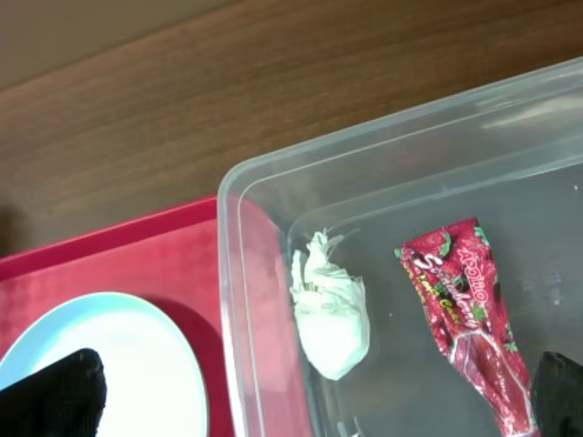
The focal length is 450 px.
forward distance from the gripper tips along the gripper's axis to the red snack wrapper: 172 millimeters
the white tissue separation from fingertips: 180 millimeters
